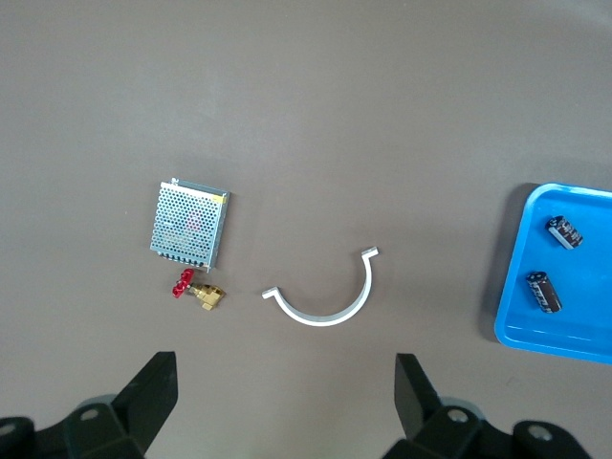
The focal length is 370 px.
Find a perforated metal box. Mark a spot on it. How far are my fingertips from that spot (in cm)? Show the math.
Where the fingertips would meet: pixel (285, 373), depth ~ 16.4 cm
Perforated metal box: pixel (189, 215), depth ~ 57.3 cm
Forward = object depth - fingertip depth = 57.3 - 16.4 = 40.9 cm
Right of the fingertips ~ -17.4 cm
Down from the fingertips ~ -9.0 cm
Straight-line distance = sqrt(forward**2 + right**2 + down**2) = sqrt(40.9**2 + (-17.4)**2 + (-9.0)**2) = 45.3 cm
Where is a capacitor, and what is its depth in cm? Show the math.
Pixel: (564, 231)
Edge pixels: (551, 219), (578, 245)
Apparent size = sqrt((578 - 551)**2 + (245 - 219)**2) = 37 px
Physical size ~ 5.5 cm
Distance = focal length * physical size / apparent size = 370 * 5.5 / 37 = 55.0 cm
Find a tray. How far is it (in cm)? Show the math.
Pixel: (577, 332)
Edge pixels: (551, 353), (578, 187)
Apparent size = sqrt((578 - 551)**2 + (353 - 187)**2) = 168 px
Physical size ~ 26.1 cm
Distance = focal length * physical size / apparent size = 370 * 26.1 / 168 = 57.5 cm
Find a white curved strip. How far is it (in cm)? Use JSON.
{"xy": [316, 320], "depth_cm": 60.6}
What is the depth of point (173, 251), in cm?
58.6
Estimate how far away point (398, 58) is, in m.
0.553
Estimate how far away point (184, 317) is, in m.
0.636
